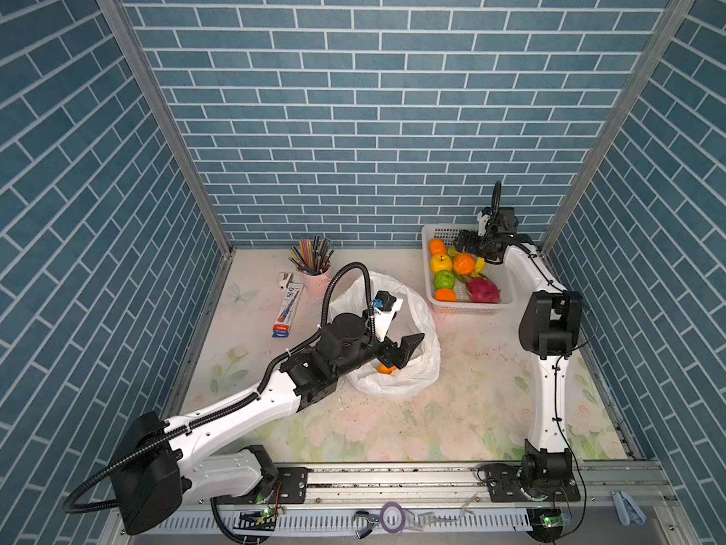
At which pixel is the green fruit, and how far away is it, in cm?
(444, 279), 106.1 cm
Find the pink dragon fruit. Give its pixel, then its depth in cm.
(480, 290), 102.2 cm
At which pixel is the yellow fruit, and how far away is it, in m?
(441, 262), 1.103 m
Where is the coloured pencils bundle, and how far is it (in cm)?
(306, 255), 103.0 cm
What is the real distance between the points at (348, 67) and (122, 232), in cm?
64.8
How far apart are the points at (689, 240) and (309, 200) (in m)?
0.984
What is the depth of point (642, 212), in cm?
81.5
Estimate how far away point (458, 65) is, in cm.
80.5
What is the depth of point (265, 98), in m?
0.866
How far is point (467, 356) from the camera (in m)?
0.967
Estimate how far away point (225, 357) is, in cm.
95.8
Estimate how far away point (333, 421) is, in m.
0.848
